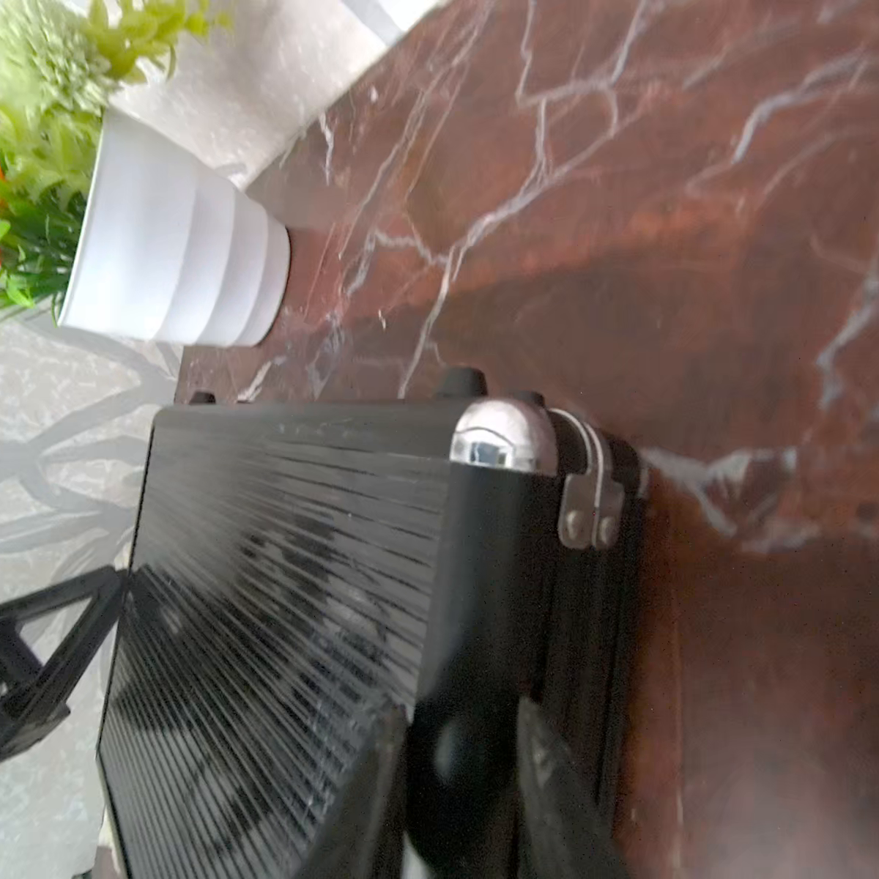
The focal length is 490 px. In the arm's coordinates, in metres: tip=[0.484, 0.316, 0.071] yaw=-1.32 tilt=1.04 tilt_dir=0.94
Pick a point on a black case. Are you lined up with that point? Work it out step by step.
Black case: at (377, 554)
Spot straight below the gripper: (459, 724)
Gap right in the image ≈ -0.031 m
Gap up in the image ≈ 0.031 m
Image right, in the arm's axes = (cos(yaw), sin(yaw)) = (cos(-1.32), sin(-1.32)) = (0.248, -0.969)
Image up, in the arm's axes = (-sin(yaw), cos(yaw)) = (0.969, 0.248)
Move = gap right · image right + gap up · image up = -0.031 · (0.248, -0.969) + 0.031 · (0.969, 0.248) = (0.022, 0.038) m
Target = tip + move = (0.484, 0.316) + (0.022, 0.038) = (0.506, 0.354) m
Distance to move = √(0.022² + 0.038²) = 0.044 m
Lined up (within 0.02 m)? 0.044 ≥ 0.02, so no
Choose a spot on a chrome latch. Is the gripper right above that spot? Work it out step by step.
Chrome latch: at (592, 499)
Spot straight below the gripper: (459, 724)
Gap right in the image ≈ 0.021 m
Gap up in the image ≈ 0.040 m
Image right, in the arm's axes = (cos(yaw), sin(yaw)) = (cos(-1.32), sin(-1.32)) = (0.248, -0.969)
Image up, in the arm's axes = (-sin(yaw), cos(yaw)) = (0.969, 0.248)
Move = gap right · image right + gap up · image up = 0.021 · (0.248, -0.969) + 0.040 · (0.969, 0.248) = (0.044, -0.010) m
Target = tip + move = (0.484, 0.316) + (0.044, -0.010) = (0.528, 0.306) m
Distance to move = √(0.044² + (-0.010)²) = 0.045 m
Lined up (within 0.02 m)? 0.045 ≥ 0.02, so no
